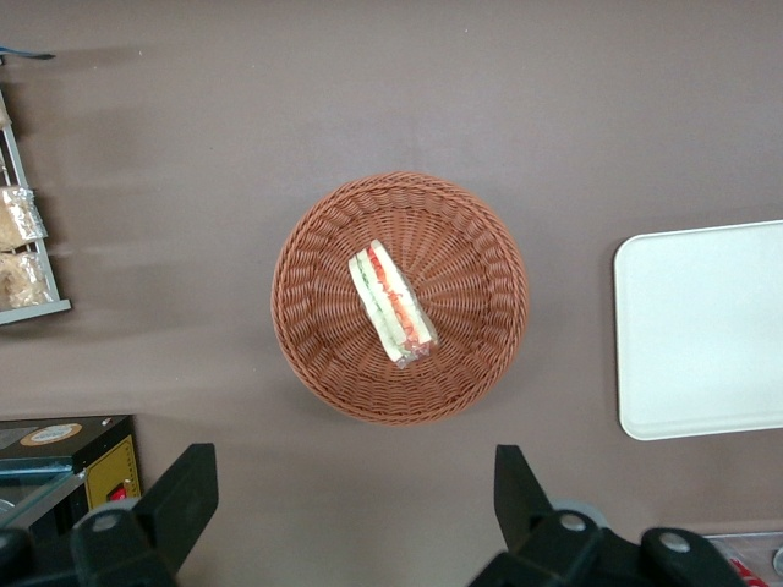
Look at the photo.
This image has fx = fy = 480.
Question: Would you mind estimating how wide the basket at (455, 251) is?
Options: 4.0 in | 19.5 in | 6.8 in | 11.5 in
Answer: 11.5 in

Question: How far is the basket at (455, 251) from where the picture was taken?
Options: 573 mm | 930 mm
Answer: 573 mm

